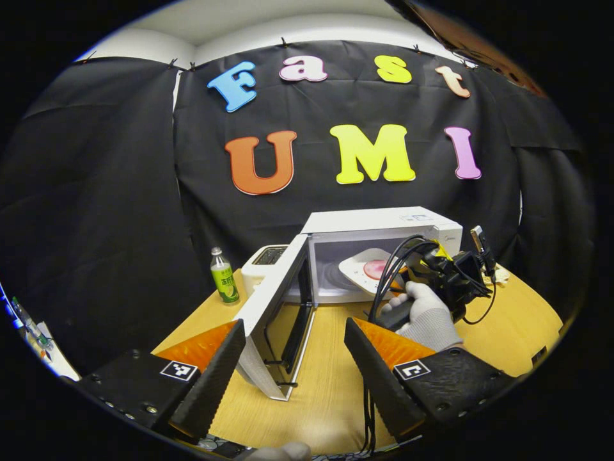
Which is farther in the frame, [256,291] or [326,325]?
[326,325]

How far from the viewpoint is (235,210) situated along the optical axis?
813mm

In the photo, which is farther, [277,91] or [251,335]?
[277,91]

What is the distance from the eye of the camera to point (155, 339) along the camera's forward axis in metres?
0.596

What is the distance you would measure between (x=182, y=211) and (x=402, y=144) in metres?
1.004

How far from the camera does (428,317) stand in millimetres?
173

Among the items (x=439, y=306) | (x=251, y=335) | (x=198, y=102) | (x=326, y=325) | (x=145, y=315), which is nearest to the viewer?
(x=251, y=335)

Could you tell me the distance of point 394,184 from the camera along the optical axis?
778mm

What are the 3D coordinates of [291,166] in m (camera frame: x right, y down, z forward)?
(-0.059, -0.294, 0.784)

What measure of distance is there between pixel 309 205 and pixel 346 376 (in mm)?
686

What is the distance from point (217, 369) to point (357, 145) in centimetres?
86.8

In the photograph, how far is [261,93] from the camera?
0.704m

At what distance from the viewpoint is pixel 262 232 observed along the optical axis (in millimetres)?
836

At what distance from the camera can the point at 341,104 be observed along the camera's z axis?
70.6 centimetres

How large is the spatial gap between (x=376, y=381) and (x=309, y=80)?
1033 mm

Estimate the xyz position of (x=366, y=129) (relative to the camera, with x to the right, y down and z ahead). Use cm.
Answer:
(24.9, -47.8, 73.0)

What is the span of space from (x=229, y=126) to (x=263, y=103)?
0.189 metres

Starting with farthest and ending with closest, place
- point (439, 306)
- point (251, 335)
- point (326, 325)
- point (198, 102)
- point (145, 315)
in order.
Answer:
point (198, 102)
point (145, 315)
point (326, 325)
point (439, 306)
point (251, 335)

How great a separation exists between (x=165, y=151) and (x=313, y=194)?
689 millimetres

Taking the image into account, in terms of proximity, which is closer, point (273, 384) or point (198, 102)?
point (273, 384)

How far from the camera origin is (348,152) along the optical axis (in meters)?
0.764

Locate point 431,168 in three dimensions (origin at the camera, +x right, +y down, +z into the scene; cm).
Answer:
(53.8, -30.3, 72.9)

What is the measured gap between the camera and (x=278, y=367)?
213 mm
